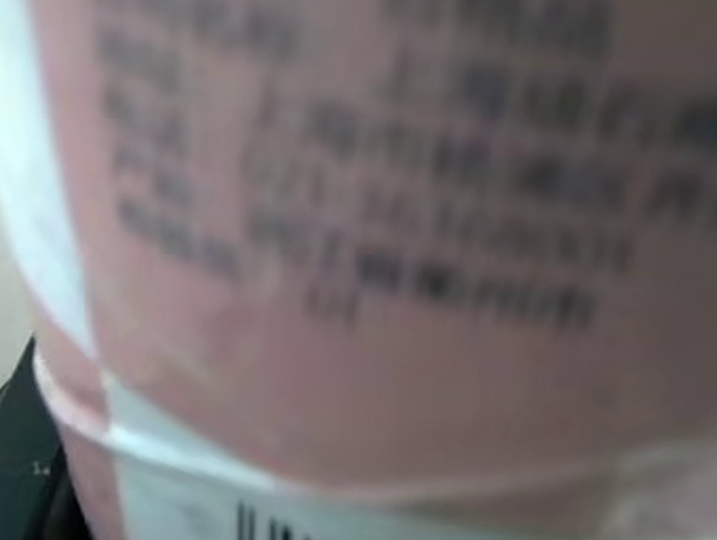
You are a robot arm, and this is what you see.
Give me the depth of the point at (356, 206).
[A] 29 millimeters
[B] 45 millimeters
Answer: B
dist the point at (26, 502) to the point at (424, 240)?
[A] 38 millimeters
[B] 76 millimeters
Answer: A
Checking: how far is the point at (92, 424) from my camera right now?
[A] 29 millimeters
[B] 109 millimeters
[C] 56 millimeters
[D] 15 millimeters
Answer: C
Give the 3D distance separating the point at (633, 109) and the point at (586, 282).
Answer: 10 millimeters.
